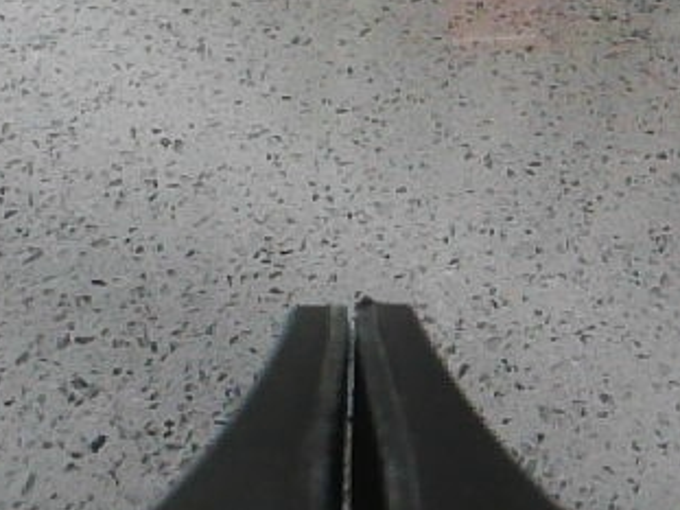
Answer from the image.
(1) Is pixel x=151, y=239 nearer than 60 cm to the camera or not?
Solution: Yes.
(2) Is pixel x=127, y=86 nearer than 15 cm to the camera or not?
Solution: No.
(3) Is pixel x=263, y=427 nearer than 20 cm to the camera or not?
Solution: Yes.
(4) Is pixel x=81, y=346 nearer than 60 cm to the camera or not?
Solution: Yes.
(5) Is pixel x=149, y=165 nearer than 18 cm to the camera or not?
Solution: No.
(6) Is pixel x=473, y=478 nearer than 3 cm to the camera or not?
Solution: No.
(7) What's the distance between pixel x=473, y=478 and pixel x=151, y=239?
Solution: 18.9 cm.
(8) What's the camera's distance to pixel x=451, y=395?
Solution: 9.5 cm.
